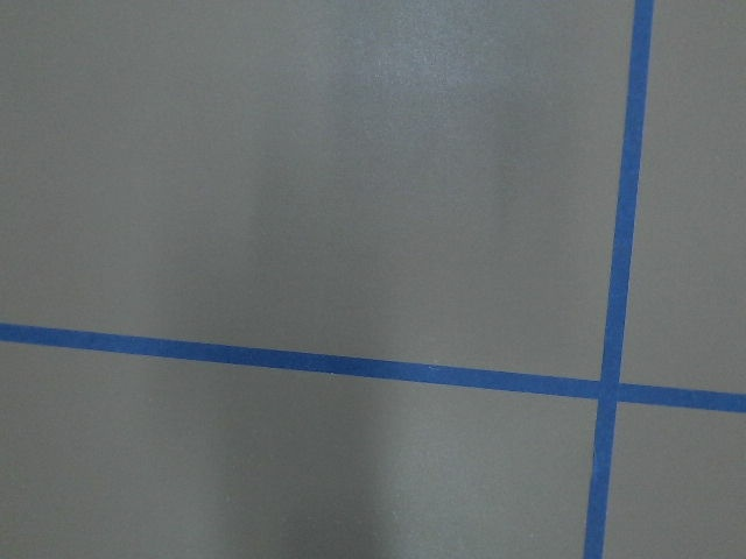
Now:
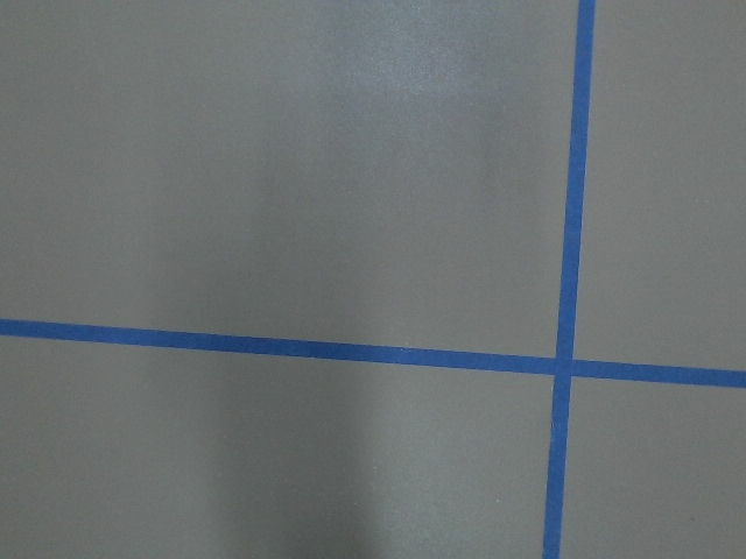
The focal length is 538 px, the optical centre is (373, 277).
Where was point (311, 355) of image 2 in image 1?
[331, 371]
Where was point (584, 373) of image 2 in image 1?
[632, 398]
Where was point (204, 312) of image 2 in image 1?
[215, 321]
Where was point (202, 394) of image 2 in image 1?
[211, 409]
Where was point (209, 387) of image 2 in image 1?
[218, 402]
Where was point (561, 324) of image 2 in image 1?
[607, 344]
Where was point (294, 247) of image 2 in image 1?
[314, 252]
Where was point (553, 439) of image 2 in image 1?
[594, 470]
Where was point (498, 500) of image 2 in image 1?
[532, 535]
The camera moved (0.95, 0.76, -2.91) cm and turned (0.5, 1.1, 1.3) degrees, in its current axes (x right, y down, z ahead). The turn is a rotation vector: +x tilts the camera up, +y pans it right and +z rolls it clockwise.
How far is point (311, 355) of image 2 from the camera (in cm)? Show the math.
Match in image 1: (331, 371)
Lens distortion: small
Without the rotation = (331, 371) rotated by (-0.5, -1.1, -1.3) degrees = (323, 377)
Parallax in y = 377 - 355 = 22 px
Pixels from centre = 377 - 277 = 100 px
Depth = (focal length · move down - pixels from centre · move ahead) / parallax = (538 · 0.76 - 100 · (-2.91)) / 22 = (408.88 - (-291)) / 22 = 699.88 / 22 = 31.8 cm
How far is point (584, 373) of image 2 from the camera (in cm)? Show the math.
Match in image 1: (632, 398)
Lens distortion: small
Without the rotation = (632, 398) rotated by (-0.5, -1.1, -1.3) degrees = (623, 396)
Parallax in x = 623 - 584 = 39 px
Pixels from centre = 623 - 373 = 250 px
Depth = (focal length · move right - pixels from centre · move ahead) / parallax = (538 · 0.95 - 250 · (-2.91)) / 39 = (511.1 - (-727.5)) / 39 = 1238.6 / 39 = 31.8 cm
